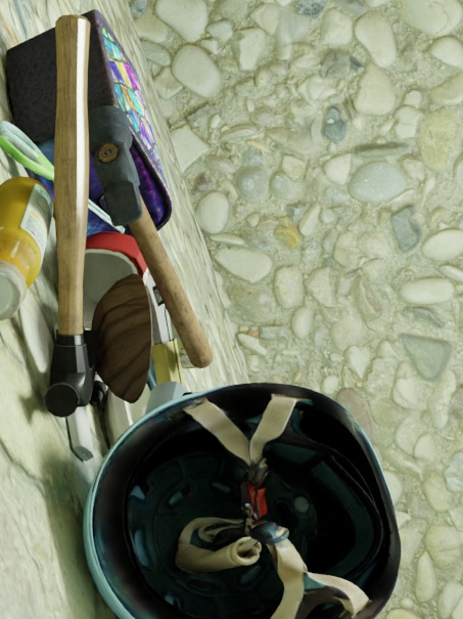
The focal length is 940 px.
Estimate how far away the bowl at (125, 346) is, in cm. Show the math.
Edge pixels: (127, 275), (127, 402)
True size parallel to the image plane: about 11.7 cm
Size in the image = 402 - 275 = 127 px
Depth = focal length * true size / size in the image = 940 * 11.7 / 127 = 86.6 cm
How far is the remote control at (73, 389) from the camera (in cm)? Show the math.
Edge pixels: (81, 334), (81, 461)
True size parallel to the image plane: about 11.5 cm
Size in the image = 461 - 334 = 127 px
Depth = focal length * true size / size in the image = 940 * 11.5 / 127 = 85.1 cm
